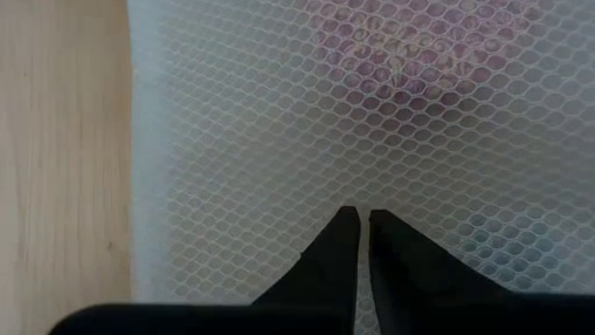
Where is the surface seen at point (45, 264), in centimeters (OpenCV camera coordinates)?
(-9.6, 3.7, 15.0)

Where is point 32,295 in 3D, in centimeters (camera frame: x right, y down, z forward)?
(-9.9, 4.8, 14.7)

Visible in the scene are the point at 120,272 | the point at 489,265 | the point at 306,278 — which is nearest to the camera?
the point at 306,278

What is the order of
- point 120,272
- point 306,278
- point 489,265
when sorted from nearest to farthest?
1. point 306,278
2. point 489,265
3. point 120,272

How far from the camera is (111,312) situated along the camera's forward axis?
0.115 ft

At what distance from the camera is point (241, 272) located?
0.136m

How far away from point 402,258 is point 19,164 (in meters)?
0.167

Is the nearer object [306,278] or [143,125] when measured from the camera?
[306,278]

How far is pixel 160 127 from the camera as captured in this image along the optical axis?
155mm

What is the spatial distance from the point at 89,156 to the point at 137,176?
0.024 m

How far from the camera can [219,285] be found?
0.137 m

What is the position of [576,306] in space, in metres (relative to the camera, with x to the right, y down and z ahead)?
(0.025, 0.013, 0.033)

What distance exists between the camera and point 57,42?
178 millimetres

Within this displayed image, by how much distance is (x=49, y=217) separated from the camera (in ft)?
0.508

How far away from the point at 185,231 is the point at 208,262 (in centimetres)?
1.5

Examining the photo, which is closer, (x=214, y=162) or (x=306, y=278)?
(x=306, y=278)

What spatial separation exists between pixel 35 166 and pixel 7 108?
34 millimetres

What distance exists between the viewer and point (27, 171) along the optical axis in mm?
163

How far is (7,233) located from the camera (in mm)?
157

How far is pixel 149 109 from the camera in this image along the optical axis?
15.8cm
